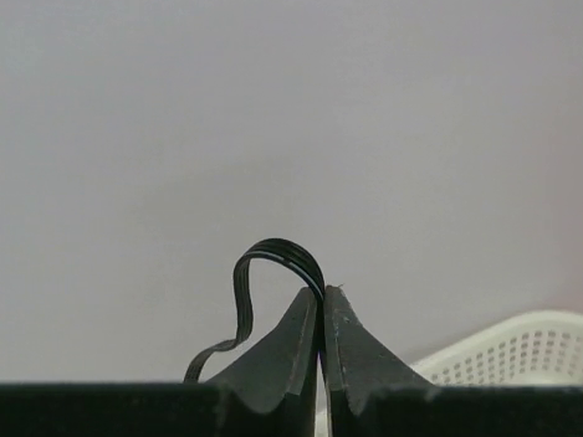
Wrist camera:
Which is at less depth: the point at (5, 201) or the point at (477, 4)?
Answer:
point at (477, 4)
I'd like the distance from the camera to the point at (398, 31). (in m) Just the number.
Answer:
0.252
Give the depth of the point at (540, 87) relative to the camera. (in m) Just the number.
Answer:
0.284
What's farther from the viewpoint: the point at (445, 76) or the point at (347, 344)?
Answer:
point at (445, 76)
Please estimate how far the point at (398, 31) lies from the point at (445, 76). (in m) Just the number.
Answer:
0.040
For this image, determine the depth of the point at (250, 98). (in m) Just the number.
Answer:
0.266
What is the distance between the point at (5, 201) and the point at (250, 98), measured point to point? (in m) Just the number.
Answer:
0.153
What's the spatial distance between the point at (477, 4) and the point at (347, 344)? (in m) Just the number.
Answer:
0.220
